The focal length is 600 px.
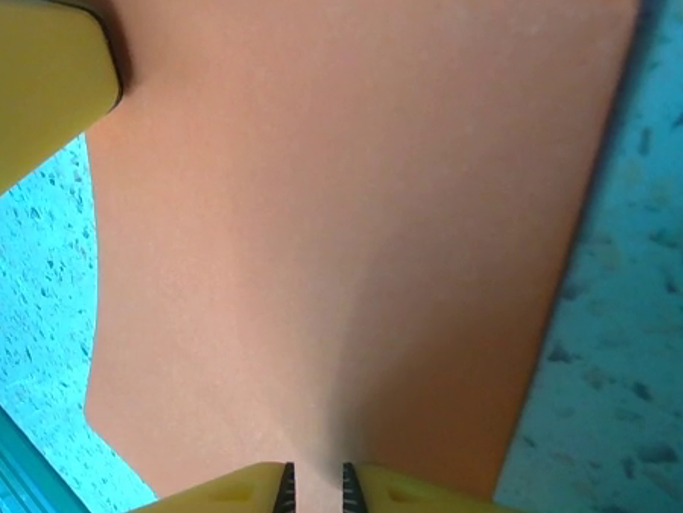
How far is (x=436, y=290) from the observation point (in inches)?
2.74

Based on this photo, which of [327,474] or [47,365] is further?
[47,365]

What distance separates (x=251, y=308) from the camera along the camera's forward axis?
0.320ft

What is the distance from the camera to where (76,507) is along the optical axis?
24.5cm

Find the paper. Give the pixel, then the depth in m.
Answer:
(340, 173), 0.074 m

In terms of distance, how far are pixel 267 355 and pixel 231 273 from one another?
15 millimetres

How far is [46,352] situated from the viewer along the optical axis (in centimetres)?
18.8

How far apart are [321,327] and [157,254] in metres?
0.04

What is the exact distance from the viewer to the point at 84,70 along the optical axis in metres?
0.09

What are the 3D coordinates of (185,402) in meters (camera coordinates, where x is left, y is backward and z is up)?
(0.034, -0.128, -0.032)

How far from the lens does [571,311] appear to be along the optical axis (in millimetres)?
59

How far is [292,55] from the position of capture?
7.3 centimetres

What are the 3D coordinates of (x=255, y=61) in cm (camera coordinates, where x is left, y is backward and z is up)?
(1.1, -7.7, 2.5)

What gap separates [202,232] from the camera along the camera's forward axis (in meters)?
0.10

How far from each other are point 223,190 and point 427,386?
0.04 meters

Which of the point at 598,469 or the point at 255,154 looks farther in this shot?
the point at 255,154

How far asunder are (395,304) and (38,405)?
0.20 metres

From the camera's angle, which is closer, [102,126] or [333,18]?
[333,18]
